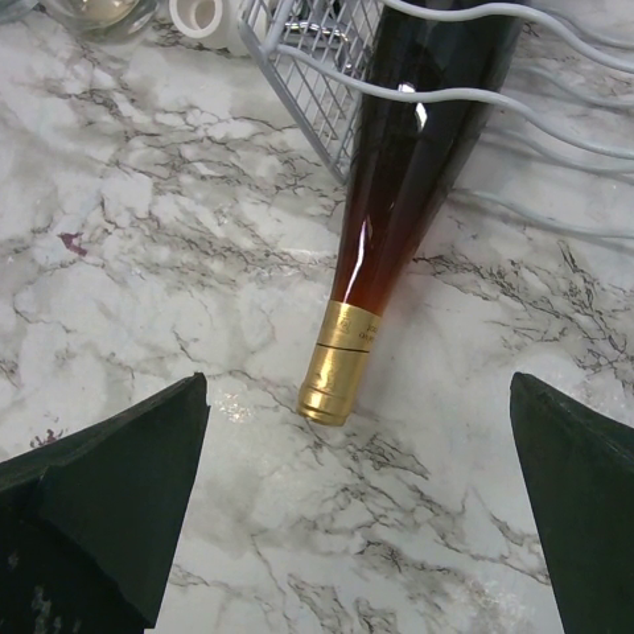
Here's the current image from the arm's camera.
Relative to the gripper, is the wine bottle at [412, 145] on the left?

No

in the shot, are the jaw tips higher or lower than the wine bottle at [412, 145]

Lower

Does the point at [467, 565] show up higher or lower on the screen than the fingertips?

Lower

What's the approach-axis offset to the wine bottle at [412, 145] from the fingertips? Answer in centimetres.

Approximately 15.0 centimetres

